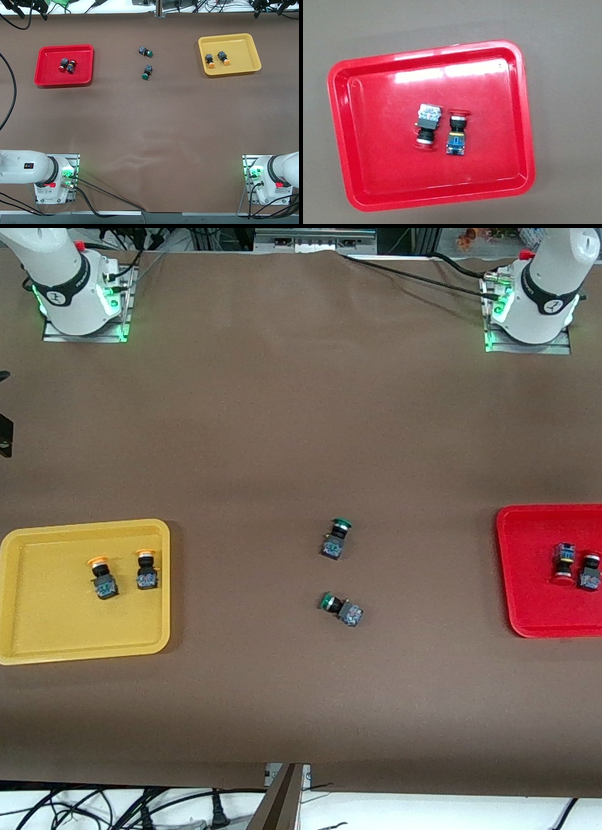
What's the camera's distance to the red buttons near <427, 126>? 54.0 centimetres
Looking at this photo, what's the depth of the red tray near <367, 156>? 57.8 centimetres
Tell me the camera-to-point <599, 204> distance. 55.5 centimetres
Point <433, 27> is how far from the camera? 56.5 centimetres
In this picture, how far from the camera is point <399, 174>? 57.5 centimetres
